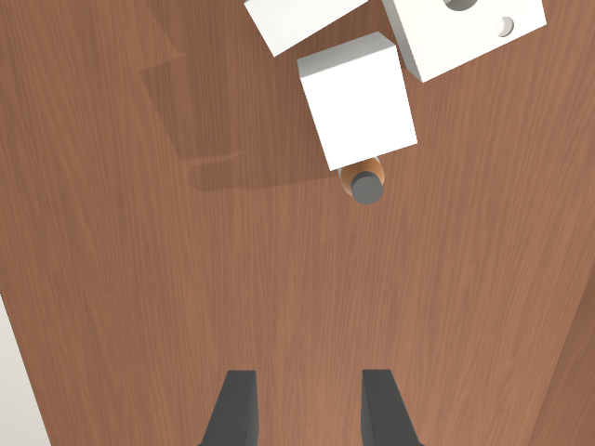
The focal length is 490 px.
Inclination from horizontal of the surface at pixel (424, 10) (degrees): 0 deg
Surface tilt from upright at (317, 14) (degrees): 90 deg
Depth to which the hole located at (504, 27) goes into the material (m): 0.004 meters
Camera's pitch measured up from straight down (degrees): 29 deg
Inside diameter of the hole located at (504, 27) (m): 0.017 meters
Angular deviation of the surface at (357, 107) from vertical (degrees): 90 deg
